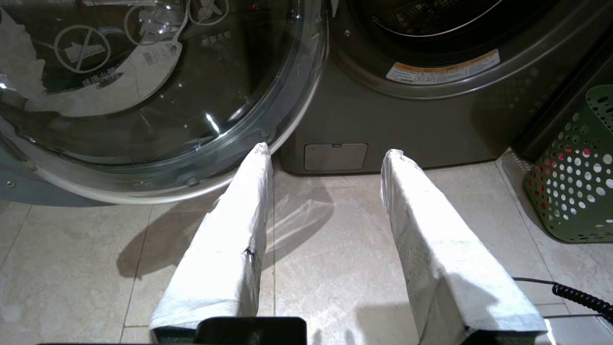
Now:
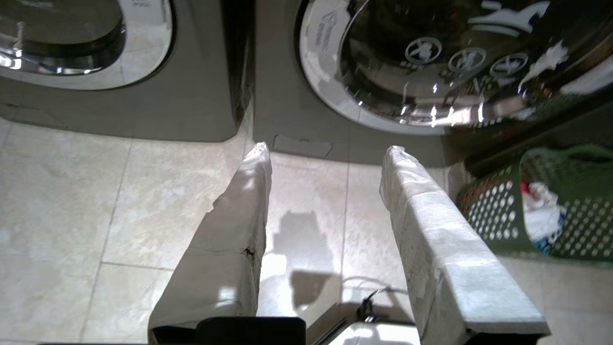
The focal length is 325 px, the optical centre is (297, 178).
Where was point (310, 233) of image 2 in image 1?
[367, 253]
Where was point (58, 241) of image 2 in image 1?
[75, 310]
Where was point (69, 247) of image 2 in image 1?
[88, 314]
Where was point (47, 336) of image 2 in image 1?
out of view
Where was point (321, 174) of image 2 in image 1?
[362, 190]
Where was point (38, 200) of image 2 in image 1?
[56, 267]
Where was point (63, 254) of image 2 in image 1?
[80, 324]
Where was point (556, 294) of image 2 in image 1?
out of view
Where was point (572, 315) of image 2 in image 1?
out of view
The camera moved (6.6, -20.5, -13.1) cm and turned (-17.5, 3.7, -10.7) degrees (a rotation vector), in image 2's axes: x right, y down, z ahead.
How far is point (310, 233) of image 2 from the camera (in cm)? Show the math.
Match in image 1: (367, 253)
Lens distortion: small
With the camera's turn undone = (367, 253) rotated by (17.5, -3.7, 10.7) degrees = (338, 162)
Parallax in y = 162 - 233 = -71 px
Pixels from centre = 162 - 178 = -16 px
Depth = (focal length · move down - pixels from centre · move ahead) / parallax = (325 · (-20.5) - (-16) · (-13.1)) / (-71) = (-6662.5 - 209.6) / (-71) = -6872.1 / (-71) = 96.8 cm
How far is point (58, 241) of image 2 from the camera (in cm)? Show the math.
Match in image 1: (75, 310)
Lens distortion: small
With the camera's turn undone = (75, 310) rotated by (17.5, -3.7, 10.7) degrees = (45, 164)
Parallax in y = 164 - 241 = -77 px
Pixels from centre = 164 - 178 = -14 px
Depth = (focal length · move down - pixels from centre · move ahead) / parallax = (325 · (-20.5) - (-14) · (-13.1)) / (-77) = (-6662.5 - 183.4) / (-77) = -6845.9 / (-77) = 88.9 cm
